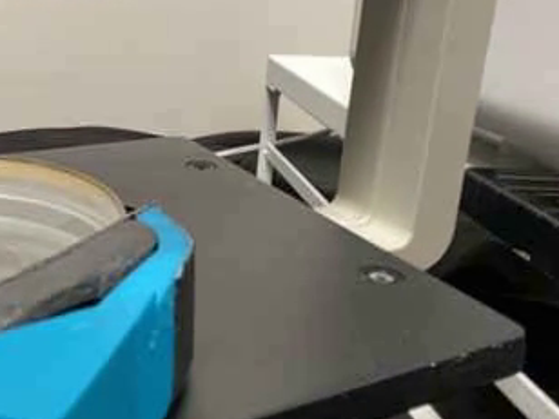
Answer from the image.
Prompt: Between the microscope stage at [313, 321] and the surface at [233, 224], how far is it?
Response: approx 6.3 cm

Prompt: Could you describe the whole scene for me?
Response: A flat black plate with screws set into it fills much of the view, with a beige upright support standing behind it. At the left, a bright blue piece with a dark grey part is next to a round, clear-looking dish. White frame pieces and a plain pale wall are in the background.

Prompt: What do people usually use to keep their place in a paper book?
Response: A bookmark

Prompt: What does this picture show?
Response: It shows a close view of a black plate, like a microscope stage, with a blue gripper part and a round dish at the left and a beige upright behind.

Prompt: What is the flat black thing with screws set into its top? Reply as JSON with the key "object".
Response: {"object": "black plate or stage"}

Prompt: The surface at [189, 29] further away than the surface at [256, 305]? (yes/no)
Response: yes

